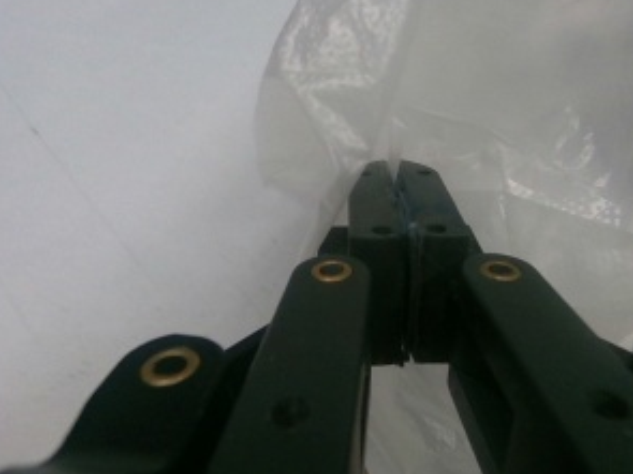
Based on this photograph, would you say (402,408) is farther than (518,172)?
No

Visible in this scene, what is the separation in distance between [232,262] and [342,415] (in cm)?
8.8

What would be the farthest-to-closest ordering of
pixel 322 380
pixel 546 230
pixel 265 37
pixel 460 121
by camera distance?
pixel 265 37
pixel 460 121
pixel 546 230
pixel 322 380

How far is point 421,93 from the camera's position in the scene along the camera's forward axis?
0.152 meters

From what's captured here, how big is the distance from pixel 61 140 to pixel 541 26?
175 mm

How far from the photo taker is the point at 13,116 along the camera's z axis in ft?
0.547

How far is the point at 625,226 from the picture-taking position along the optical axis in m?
0.123

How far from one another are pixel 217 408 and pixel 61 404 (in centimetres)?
8.0

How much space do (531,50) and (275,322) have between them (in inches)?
5.92

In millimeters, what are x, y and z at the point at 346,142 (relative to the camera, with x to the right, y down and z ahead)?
(9, -28, 138)

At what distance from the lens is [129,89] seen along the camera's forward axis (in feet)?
0.555

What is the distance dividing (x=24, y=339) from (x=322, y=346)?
0.337 feet

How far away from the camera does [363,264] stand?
8.0 centimetres

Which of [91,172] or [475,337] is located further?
[91,172]

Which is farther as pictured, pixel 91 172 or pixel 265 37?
pixel 265 37

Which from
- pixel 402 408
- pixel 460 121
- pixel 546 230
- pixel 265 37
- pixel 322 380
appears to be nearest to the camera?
pixel 322 380

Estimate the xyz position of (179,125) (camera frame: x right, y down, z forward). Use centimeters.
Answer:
(-4.5, -3.7, 16.0)

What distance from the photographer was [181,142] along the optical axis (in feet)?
0.514

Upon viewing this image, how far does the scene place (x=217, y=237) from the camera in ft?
0.459

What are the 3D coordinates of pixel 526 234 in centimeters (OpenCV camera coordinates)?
(5.8, -0.1, 12.2)

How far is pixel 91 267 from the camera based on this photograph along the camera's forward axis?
138 mm

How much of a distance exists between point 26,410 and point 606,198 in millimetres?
165

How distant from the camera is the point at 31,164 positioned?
157 mm
